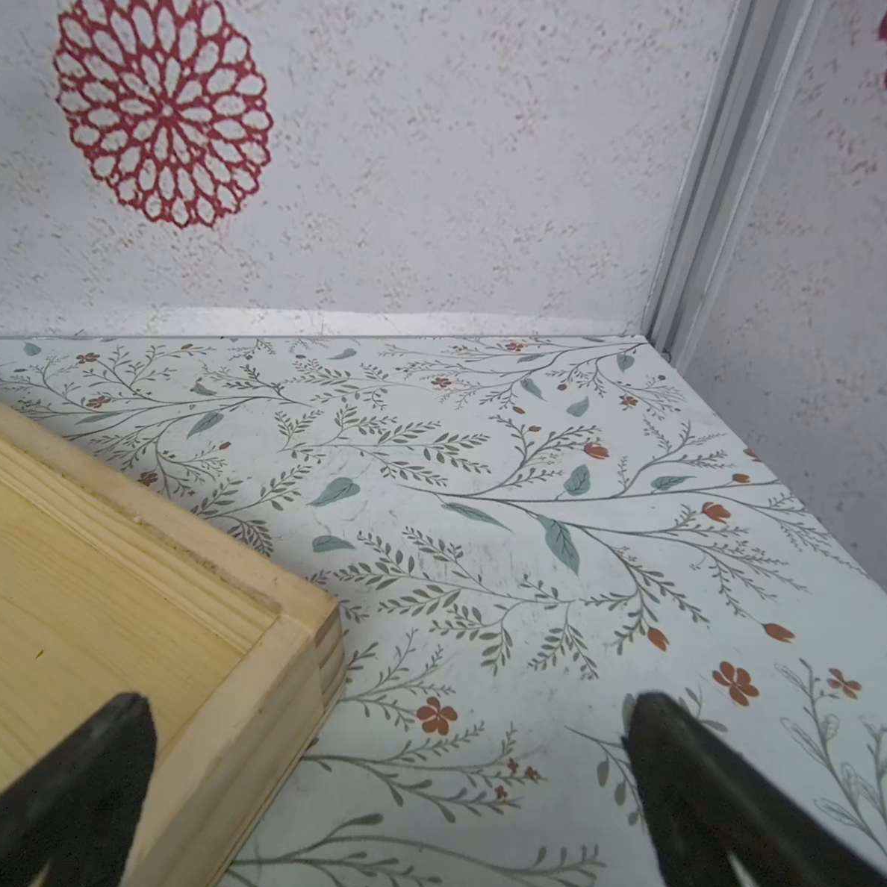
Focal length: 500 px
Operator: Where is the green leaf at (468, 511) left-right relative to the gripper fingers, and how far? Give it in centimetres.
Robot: 4.3 cm right, approximately.
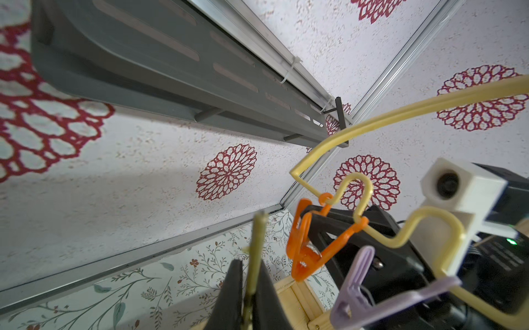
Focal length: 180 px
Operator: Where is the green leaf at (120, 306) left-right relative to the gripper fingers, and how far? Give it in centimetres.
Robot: 21.0 cm left, approximately.
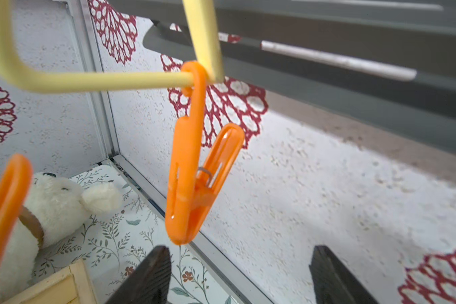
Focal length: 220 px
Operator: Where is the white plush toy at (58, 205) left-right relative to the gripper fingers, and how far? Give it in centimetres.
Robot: 30.2 cm left, approximately.
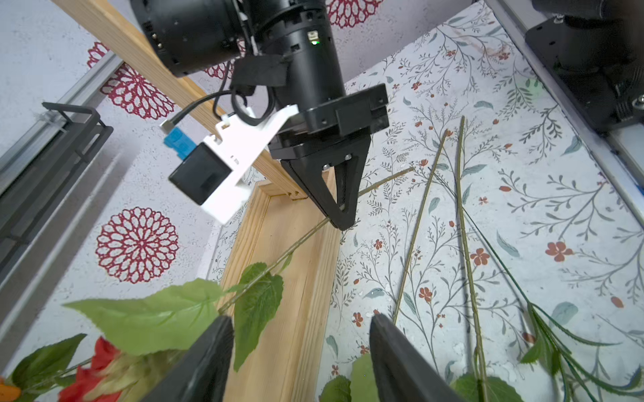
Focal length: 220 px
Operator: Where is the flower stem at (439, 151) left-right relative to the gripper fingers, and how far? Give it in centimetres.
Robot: 21.1 cm right, approximately.
